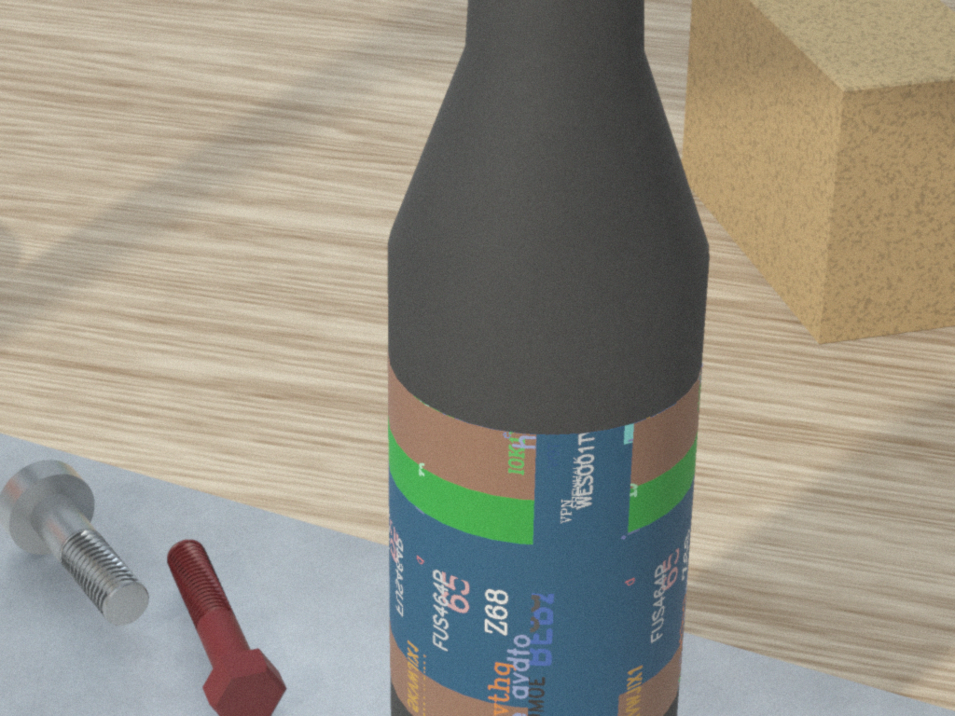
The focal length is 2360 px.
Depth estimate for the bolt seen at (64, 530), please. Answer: 57.0 centimetres
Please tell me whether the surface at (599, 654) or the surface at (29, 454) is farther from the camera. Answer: the surface at (29, 454)
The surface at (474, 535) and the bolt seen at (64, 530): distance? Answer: 16.4 centimetres
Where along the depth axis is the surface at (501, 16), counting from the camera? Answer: 40.4 centimetres
